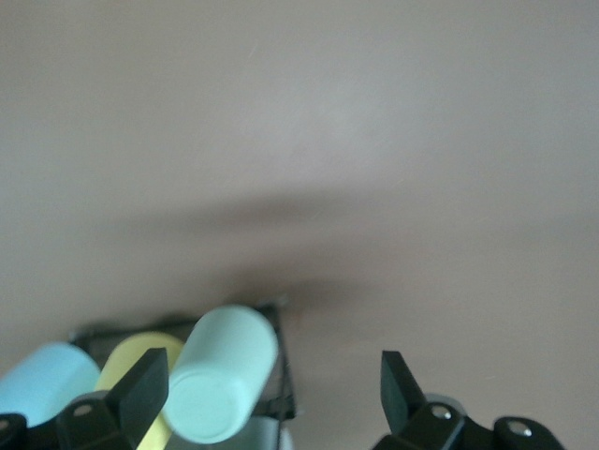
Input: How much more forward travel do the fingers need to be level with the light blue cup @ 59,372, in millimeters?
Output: 115 mm from the fingertips.
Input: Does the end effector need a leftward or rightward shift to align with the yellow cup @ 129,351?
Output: Left, I think.
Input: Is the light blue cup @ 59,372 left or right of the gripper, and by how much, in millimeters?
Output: Approximately 180 mm to the left.
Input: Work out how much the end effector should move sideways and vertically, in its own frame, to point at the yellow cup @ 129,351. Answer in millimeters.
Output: It's 129 mm to the left and 57 mm down.
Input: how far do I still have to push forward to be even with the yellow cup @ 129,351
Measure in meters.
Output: Approx. 0.126 m.
